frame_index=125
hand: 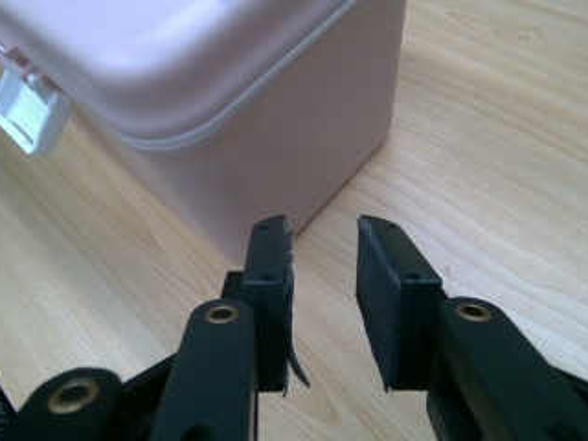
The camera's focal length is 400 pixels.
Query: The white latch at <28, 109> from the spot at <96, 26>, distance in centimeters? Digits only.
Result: 9.3
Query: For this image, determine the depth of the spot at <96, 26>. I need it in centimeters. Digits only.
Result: 12.3
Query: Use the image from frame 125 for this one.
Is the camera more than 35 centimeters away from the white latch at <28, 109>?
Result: No.
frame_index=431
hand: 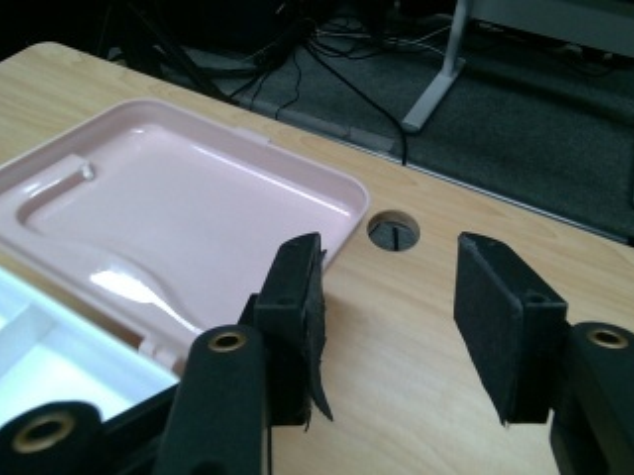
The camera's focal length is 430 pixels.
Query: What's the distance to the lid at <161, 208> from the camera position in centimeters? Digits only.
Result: 30.9
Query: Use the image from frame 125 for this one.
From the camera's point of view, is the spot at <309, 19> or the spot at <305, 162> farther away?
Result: spot at <305, 162>
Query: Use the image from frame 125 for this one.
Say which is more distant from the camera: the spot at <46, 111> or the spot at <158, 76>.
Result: spot at <46, 111>
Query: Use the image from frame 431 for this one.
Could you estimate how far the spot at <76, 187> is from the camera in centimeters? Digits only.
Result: 31.7
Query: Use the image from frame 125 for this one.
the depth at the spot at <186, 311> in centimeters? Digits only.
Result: 23.9
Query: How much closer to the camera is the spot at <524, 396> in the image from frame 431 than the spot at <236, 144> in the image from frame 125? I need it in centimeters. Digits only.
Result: 7.9
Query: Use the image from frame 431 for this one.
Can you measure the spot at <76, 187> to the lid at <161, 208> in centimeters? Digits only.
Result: 6.4
